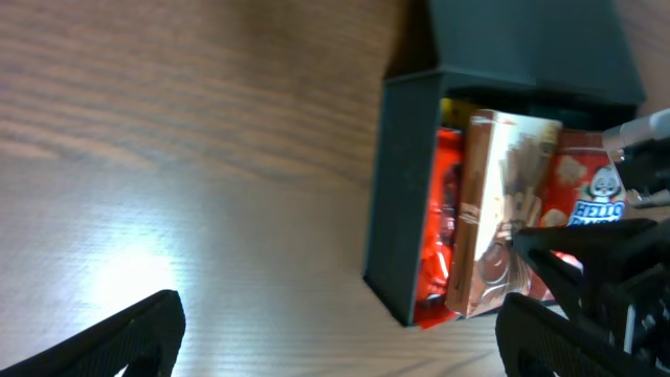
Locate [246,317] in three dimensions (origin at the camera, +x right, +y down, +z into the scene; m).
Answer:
(-0.079, 0.111, 0.293)

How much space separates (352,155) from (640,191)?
0.190m

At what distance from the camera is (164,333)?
0.087 metres

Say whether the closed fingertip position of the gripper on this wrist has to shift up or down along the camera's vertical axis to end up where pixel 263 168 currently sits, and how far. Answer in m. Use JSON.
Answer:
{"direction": "up", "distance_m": 0.050}

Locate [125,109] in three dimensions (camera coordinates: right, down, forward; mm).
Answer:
(-147, -55, 233)

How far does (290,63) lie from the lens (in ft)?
0.858

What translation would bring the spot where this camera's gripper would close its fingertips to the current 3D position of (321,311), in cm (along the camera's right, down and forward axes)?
(-1.4, 8.0, 22.0)

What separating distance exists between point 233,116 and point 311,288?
16.3 cm

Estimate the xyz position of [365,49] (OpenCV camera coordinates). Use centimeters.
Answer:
(2.3, -11.4, 27.8)

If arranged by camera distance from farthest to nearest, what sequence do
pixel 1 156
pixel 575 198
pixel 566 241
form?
pixel 575 198 > pixel 1 156 > pixel 566 241

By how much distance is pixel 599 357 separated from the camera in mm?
60

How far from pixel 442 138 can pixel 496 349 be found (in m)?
0.301

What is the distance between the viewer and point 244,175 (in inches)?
10.55

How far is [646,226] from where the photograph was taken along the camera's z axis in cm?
17.7

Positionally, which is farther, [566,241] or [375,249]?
[375,249]

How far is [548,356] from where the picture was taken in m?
0.073

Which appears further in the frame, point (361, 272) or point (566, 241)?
point (361, 272)

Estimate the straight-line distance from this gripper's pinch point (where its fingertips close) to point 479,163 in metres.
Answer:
0.178

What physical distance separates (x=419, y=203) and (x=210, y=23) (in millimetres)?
194

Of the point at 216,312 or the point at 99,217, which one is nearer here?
the point at 99,217

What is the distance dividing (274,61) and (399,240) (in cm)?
16.6

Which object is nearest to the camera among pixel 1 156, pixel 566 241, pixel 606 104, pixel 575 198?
pixel 566 241

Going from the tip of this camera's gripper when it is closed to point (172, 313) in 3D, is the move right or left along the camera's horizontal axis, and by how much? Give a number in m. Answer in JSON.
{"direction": "left", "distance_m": 0.043}

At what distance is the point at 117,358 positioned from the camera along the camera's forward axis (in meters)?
0.069

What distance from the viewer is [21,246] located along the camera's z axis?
0.756 ft

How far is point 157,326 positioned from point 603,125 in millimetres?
360

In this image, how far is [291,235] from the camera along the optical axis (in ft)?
0.953
